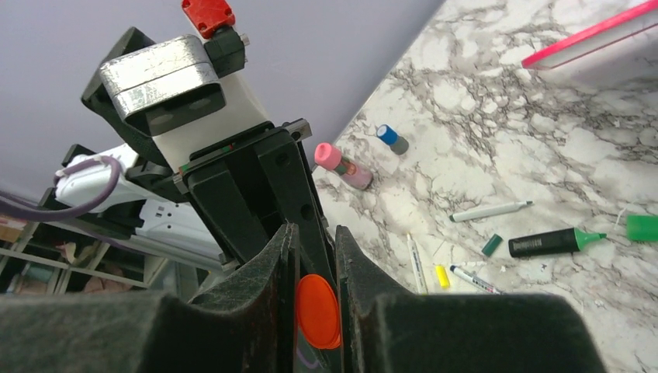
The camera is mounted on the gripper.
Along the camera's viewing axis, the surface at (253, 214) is 18 centimeters out.
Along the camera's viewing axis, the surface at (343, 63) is 78 centimeters out.
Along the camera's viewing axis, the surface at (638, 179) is 37 centimeters out.
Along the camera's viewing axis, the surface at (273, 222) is 20 centimeters out.
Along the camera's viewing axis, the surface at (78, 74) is 59 centimeters out.
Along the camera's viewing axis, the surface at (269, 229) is 20 centimeters out.
